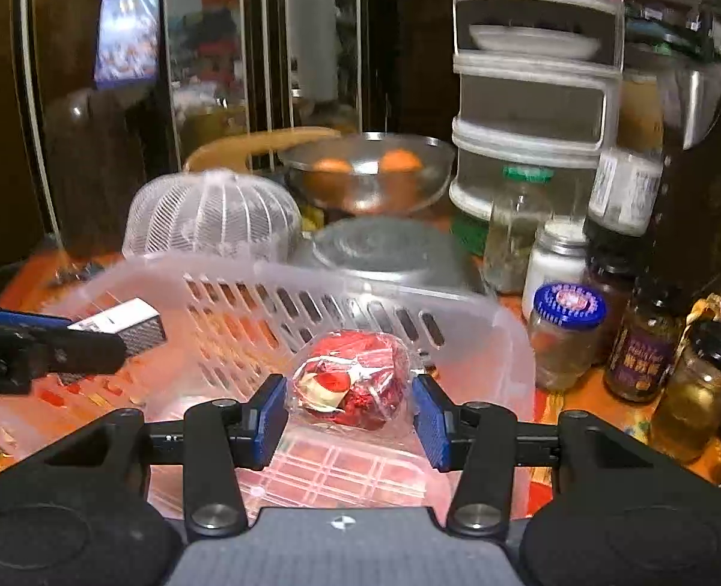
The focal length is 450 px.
Depth-wise, which is further back, the point at (327, 187) or the point at (589, 323)?
point at (327, 187)
Give me the range from the camera to the point at (679, 10). In inches, please. Round it. Number only.
23
How much further away from here is the point at (241, 145) than the point at (396, 163)? In inches, please. Round it. Number only.
5
Compute the depth of the point at (598, 194) in camera coordinates. In inches, please. Round it. Number only.
15
Quick sanity check: the point at (11, 145) more than 70 inches out from the camera? (Y/N)
N
Estimate the real-world distance between the point at (11, 145) and the point at (241, 145). In inches, please. Round it. Number only.
26
